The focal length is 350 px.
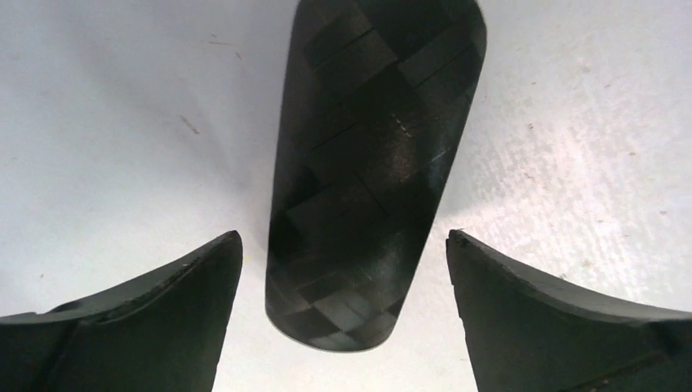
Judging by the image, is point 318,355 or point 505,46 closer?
point 505,46

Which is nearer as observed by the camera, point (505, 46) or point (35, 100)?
point (505, 46)

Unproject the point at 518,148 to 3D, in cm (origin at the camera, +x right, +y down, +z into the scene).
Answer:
(7.1, -2.0, 14.5)

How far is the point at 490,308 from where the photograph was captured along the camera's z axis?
0.10m

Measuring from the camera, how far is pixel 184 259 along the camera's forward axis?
4.36 inches

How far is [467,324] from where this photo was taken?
0.416 feet

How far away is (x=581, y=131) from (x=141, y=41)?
183mm

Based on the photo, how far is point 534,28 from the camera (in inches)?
4.93

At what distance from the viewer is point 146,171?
171 mm

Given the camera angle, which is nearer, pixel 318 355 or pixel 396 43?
pixel 396 43

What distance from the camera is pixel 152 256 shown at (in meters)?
0.20

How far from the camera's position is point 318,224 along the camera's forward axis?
12.4 cm

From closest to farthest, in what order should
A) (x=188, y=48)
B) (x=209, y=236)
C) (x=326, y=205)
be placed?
(x=326, y=205) → (x=188, y=48) → (x=209, y=236)

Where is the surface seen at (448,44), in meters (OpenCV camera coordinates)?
(0.029, -0.044, 0.100)

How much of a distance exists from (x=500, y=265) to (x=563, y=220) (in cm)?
7.7

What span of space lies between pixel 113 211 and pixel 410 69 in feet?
0.56

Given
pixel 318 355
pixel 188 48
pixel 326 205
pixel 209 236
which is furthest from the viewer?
pixel 318 355

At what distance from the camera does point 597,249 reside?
0.16m

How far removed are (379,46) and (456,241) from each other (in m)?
0.08

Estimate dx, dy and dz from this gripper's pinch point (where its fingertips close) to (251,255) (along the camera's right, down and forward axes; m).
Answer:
(-0.050, 0.013, 0.038)

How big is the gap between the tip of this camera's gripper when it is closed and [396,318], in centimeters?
4.2

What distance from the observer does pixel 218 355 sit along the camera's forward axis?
0.401 ft

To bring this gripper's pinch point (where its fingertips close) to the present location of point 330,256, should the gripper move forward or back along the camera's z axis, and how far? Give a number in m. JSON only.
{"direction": "back", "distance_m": 0.020}

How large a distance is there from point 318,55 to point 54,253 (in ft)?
0.68

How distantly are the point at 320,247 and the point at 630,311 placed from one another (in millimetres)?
89

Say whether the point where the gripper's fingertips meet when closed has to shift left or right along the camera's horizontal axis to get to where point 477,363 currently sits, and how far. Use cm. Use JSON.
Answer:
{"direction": "right", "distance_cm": 4.5}

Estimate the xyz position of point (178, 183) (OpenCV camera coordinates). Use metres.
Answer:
(-0.084, -0.007, 0.172)
